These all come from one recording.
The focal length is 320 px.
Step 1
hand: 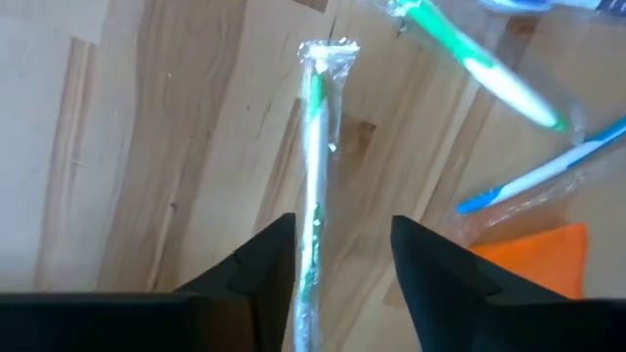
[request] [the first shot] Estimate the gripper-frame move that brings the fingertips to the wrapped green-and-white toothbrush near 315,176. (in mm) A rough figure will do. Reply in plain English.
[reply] Shift 10 mm to the left, 4 mm up and 49 mm forward.
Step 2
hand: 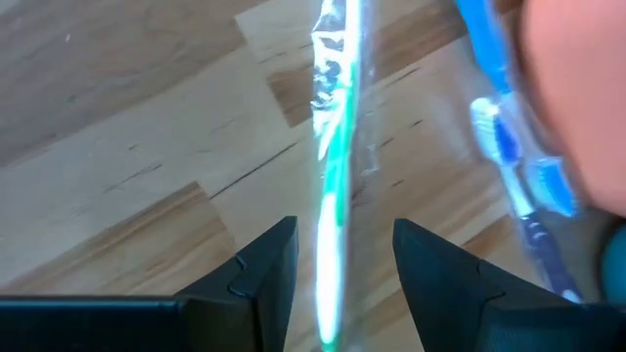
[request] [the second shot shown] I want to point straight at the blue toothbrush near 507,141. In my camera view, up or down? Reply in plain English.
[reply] Shift up, then it points at the blue toothbrush near 507,141.
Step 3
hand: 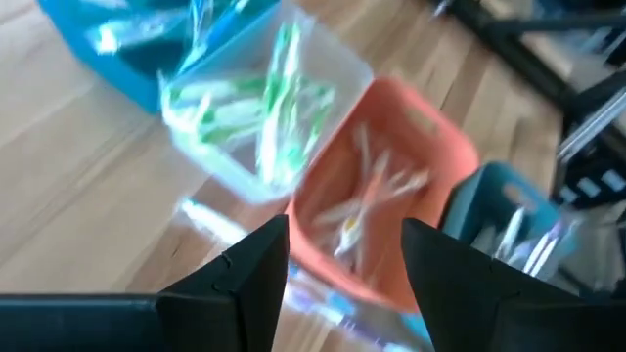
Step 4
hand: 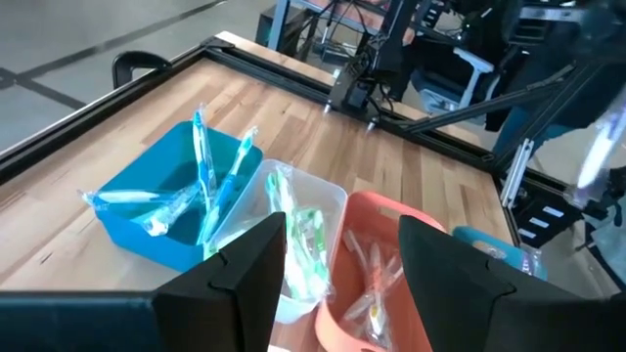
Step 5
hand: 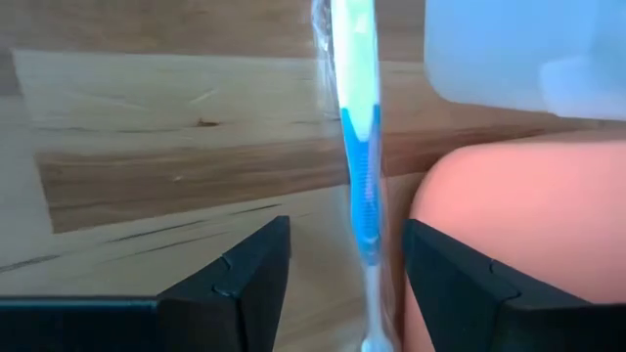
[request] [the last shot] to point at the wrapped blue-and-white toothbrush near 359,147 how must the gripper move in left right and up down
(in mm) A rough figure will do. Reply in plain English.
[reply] 5 mm to the right and 29 mm up, then it's aligned.
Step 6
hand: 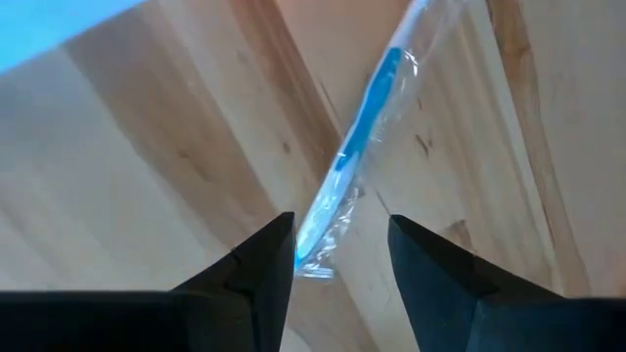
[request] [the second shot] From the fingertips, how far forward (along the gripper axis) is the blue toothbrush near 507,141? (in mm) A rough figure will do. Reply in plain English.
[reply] Roughly 36 mm.
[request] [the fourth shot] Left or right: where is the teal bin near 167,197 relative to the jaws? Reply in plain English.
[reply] From what I can see, left.
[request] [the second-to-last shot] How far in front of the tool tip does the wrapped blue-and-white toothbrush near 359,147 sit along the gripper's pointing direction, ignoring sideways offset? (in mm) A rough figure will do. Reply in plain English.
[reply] It's 8 mm.
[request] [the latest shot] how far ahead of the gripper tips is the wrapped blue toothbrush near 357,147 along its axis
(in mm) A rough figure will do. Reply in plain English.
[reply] Estimated 56 mm.
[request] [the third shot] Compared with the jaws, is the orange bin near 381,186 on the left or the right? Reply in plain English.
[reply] Right!
